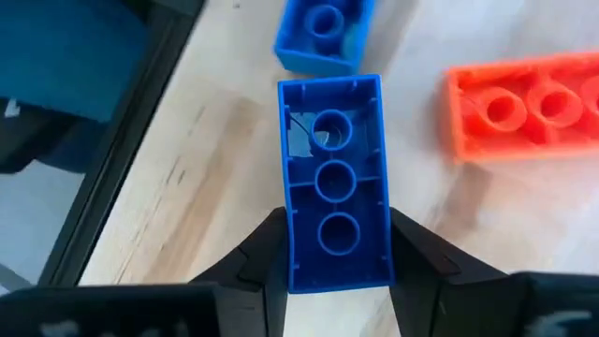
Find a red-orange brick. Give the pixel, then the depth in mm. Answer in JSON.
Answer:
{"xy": [524, 104], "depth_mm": 103}

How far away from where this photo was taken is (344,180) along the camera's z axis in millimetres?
93

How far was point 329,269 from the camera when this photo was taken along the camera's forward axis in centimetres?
9.0

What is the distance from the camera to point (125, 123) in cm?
14.9

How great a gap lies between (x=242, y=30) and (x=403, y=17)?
0.07m

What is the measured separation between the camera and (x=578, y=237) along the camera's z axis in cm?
11.1

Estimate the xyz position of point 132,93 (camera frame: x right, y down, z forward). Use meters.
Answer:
(-0.086, -0.037, 0.149)

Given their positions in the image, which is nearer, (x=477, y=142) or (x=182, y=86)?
(x=477, y=142)

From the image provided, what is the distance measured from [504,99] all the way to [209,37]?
12.8 cm

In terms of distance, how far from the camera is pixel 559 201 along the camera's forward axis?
0.372ft

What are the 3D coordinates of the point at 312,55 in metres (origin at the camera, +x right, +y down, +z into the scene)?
(0.002, -0.042, 0.111)

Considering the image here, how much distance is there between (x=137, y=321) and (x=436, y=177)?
0.373ft

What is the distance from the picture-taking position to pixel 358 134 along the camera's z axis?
0.10m

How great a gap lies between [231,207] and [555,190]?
13.0 cm

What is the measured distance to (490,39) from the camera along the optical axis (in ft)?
0.40

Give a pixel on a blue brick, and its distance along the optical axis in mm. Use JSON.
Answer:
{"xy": [336, 183], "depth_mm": 94}

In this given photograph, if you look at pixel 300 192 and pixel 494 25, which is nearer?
pixel 300 192

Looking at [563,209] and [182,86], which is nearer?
[563,209]

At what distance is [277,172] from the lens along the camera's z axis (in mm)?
134
